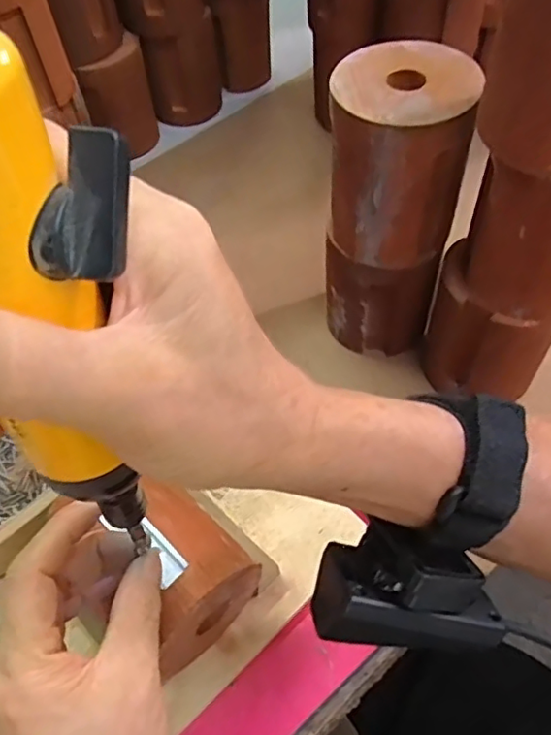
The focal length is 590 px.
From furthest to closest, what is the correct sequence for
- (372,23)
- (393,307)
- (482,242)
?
1. (372,23)
2. (393,307)
3. (482,242)

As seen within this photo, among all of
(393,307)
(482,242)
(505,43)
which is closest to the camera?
(505,43)

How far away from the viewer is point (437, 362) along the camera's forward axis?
41.4cm

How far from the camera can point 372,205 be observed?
1.088ft

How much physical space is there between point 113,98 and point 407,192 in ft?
1.149

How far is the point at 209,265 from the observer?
151mm

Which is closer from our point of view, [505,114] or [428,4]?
[505,114]

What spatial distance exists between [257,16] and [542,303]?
0.451m

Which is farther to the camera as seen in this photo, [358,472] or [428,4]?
[428,4]

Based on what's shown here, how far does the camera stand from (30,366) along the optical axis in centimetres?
11.9

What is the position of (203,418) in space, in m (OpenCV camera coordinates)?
(-0.018, 0.013, 0.147)

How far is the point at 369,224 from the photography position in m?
0.344

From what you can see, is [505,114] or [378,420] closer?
[378,420]

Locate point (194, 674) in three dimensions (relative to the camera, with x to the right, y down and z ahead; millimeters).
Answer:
(-47, 177, 338)

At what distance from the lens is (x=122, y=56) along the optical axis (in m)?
0.528

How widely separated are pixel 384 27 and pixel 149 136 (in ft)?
0.816

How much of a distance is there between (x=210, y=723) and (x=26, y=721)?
150 millimetres

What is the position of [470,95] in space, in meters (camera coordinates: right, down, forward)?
(0.097, -0.135, 0.291)

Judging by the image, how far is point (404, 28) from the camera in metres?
0.473

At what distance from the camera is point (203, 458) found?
0.151 meters

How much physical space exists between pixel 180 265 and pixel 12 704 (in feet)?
0.571

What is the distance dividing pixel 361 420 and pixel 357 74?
8.41 inches

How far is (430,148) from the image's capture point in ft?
0.964
